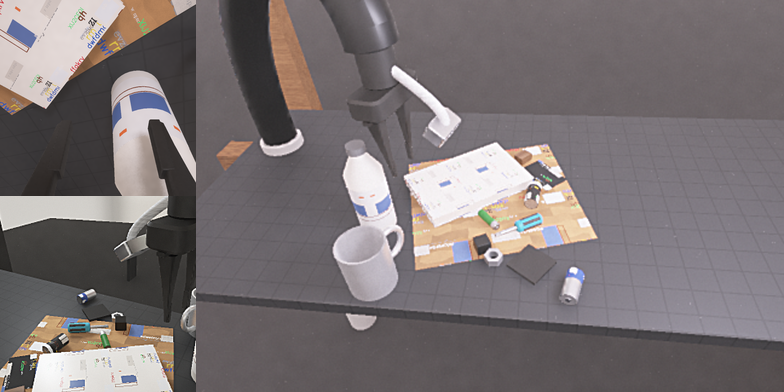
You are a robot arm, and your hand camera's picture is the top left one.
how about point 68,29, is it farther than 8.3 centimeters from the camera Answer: Yes.
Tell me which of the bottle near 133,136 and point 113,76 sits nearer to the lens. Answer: bottle near 133,136
